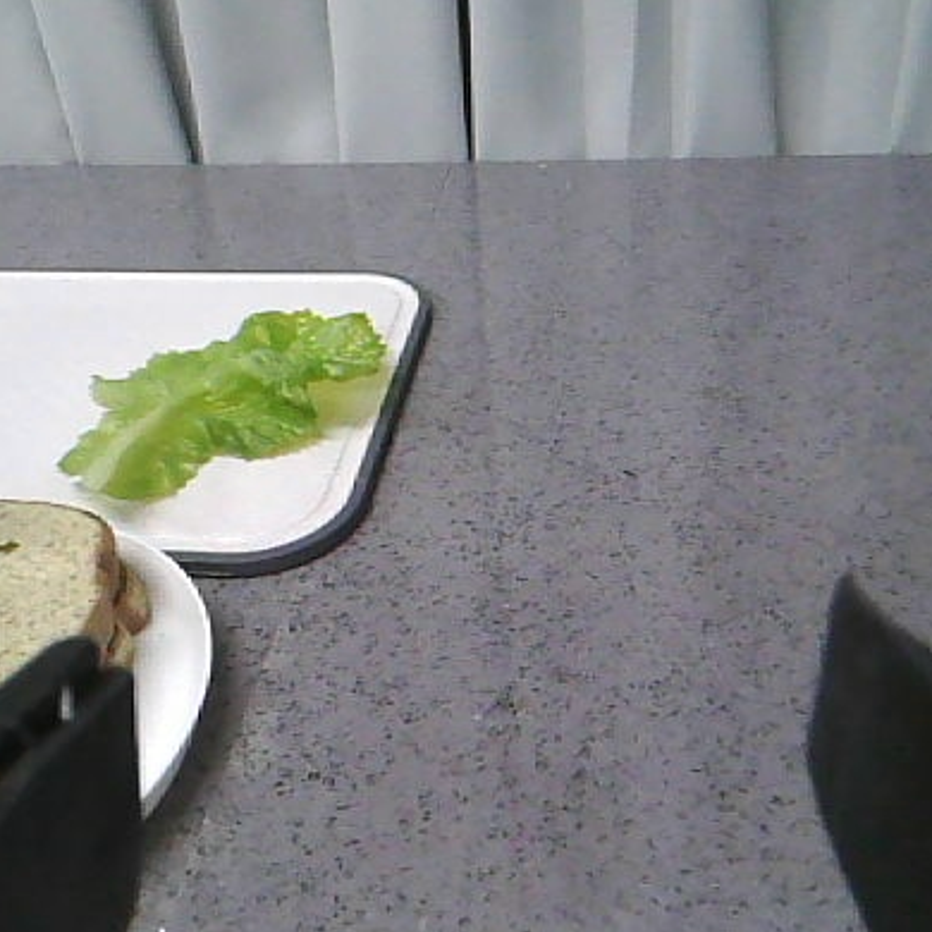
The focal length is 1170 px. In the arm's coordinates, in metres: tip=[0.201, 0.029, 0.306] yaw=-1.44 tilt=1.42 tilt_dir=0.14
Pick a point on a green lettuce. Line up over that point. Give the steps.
Green lettuce: pixel (237, 400)
Where the gripper would land: below the image
Gap right in the image: about -0.110 m
Gap up in the image: about 0.354 m
Image right, in the arm's axes = (cos(yaw), sin(yaw)) = (cos(-1.44), sin(-1.44)) = (0.130, -0.991)
Image up, in the arm's axes = (-sin(yaw), cos(yaw)) = (0.991, 0.130)
Move = gap right * image right + gap up * image up = -0.110 * (0.130, -0.991) + 0.354 * (0.991, 0.130) = (0.337, 0.155) m
Goal = tip + move = (0.201, 0.029) + (0.337, 0.155) = (0.538, 0.184) m
Length of the move = sqrt(0.337^2 + 0.155^2) = 0.371 m
Lined up before the move (within 0.02 m)? 0.371 >= 0.02, so no
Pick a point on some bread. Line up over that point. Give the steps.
Bread: pixel (8, 579)
Where the gripper would land: below the image
Gap right in the image: about -0.161 m
Gap up in the image: about 0.219 m
Image right, in the arm's axes = (cos(yaw), sin(yaw)) = (cos(-1.44), sin(-1.44)) = (0.130, -0.991)
Image up, in the arm's axes = (-sin(yaw), cos(yaw)) = (0.991, 0.130)
Move = gap right * image right + gap up * image up = -0.161 * (0.130, -0.991) + 0.219 * (0.991, 0.130) = (0.196, 0.188) m
Goal = tip + move = (0.201, 0.029) + (0.196, 0.188) = (0.397, 0.217) m
Length of the move = sqrt(0.196^2 + 0.188^2) = 0.272 m
Lined up before the move (within 0.02 m)? 0.272 >= 0.02, so no
